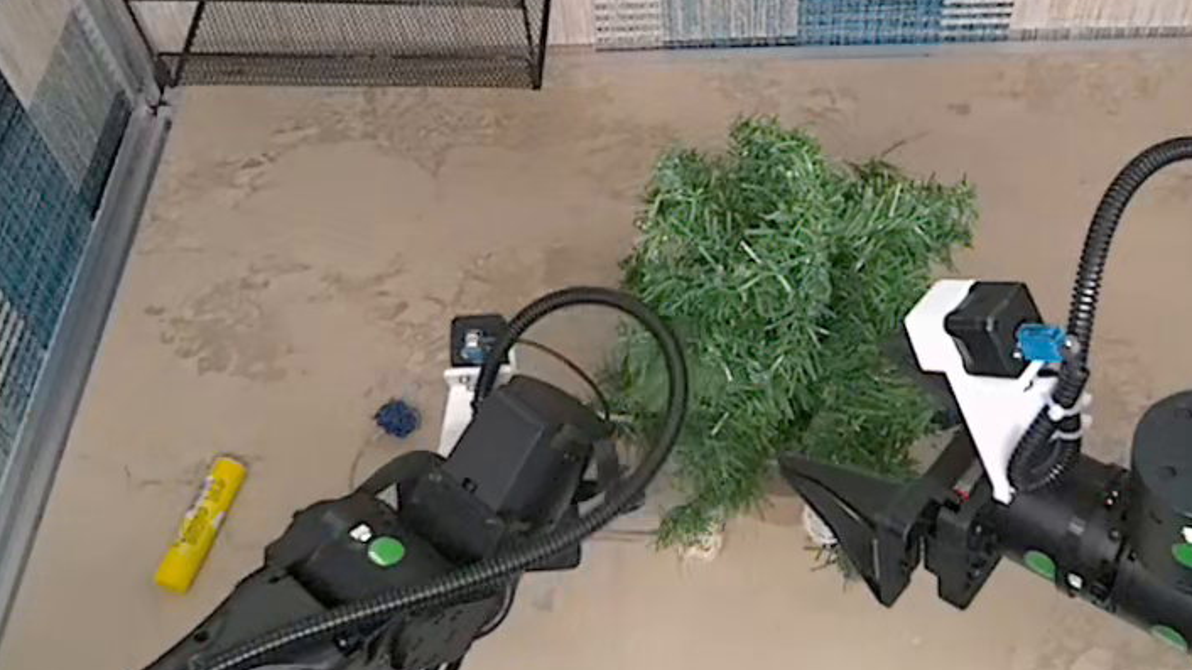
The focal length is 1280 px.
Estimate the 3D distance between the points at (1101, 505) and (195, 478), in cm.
69.9
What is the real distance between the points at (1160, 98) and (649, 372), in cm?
69.7
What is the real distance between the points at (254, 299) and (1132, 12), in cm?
85.9
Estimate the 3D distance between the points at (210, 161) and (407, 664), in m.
0.724
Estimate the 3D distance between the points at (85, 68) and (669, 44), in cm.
54.3
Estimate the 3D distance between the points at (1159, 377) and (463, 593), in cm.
64.5
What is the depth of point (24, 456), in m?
1.030
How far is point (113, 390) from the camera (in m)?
1.022
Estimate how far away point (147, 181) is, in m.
1.163
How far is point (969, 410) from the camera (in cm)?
53.4
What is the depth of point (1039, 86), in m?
1.204
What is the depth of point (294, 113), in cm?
120.1
